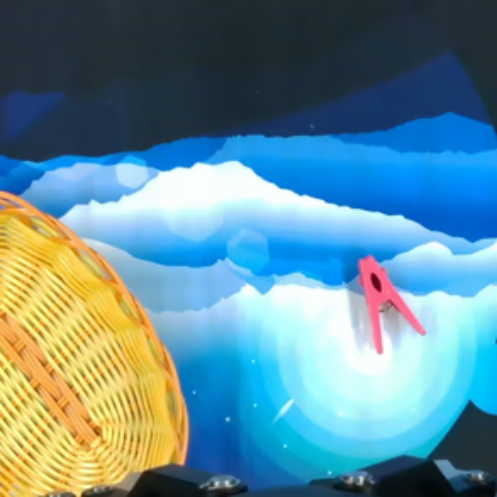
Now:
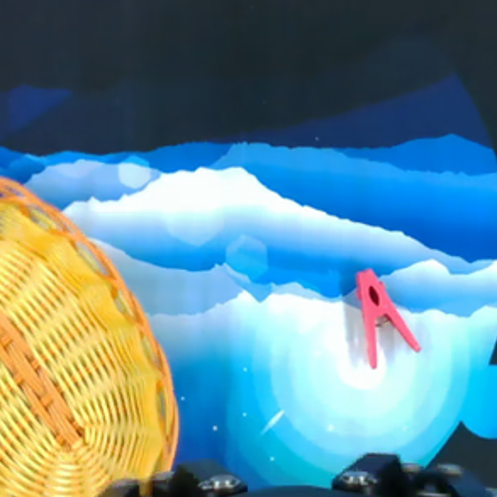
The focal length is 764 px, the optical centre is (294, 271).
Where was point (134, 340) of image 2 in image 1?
[141, 341]
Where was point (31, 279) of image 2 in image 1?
[39, 285]
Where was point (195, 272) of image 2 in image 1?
[198, 268]
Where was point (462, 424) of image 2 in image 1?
[471, 403]
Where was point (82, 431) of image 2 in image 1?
[99, 430]
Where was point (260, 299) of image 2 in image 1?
[263, 291]
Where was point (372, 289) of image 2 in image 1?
[374, 275]
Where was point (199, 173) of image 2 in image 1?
[195, 169]
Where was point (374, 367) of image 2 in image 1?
[380, 352]
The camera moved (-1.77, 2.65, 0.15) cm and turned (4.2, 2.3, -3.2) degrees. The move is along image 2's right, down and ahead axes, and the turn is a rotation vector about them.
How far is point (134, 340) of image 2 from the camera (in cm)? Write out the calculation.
Same point in image 1: (141, 341)
Lens distortion: small
Without the rotation = (141, 341) rotated by (-4.2, -2.3, 3.2) degrees = (102, 389)
Parallax in y = 389 - 340 = 49 px
Pixels from centre = 389 - 271 = 118 px
Depth = (focal length · move down - pixels from centre · move ahead) / parallax = (764 · 2.65 - 118 · 0.15) / 49 = (2024.6 - 17.7) / 49 = 2006.9 / 49 = 41.0 cm
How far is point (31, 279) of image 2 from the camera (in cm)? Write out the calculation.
Same point in image 1: (39, 285)
Lens distortion: small
Without the rotation = (39, 285) rotated by (-4.2, -2.3, 3.2) degrees = (2, 326)
Parallax in y = 326 - 279 = 47 px
Pixels from centre = 326 - 271 = 55 px
Depth = (focal length · move down - pixels from centre · move ahead) / parallax = (764 · 2.65 - 55 · 0.15) / 47 = (2024.6 - 8.25) / 47 = 2016.35 / 47 = 42.9 cm
